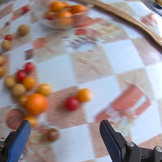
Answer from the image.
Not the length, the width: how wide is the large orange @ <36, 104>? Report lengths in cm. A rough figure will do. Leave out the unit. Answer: 3
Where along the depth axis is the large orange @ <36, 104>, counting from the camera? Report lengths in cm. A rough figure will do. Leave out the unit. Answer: 16
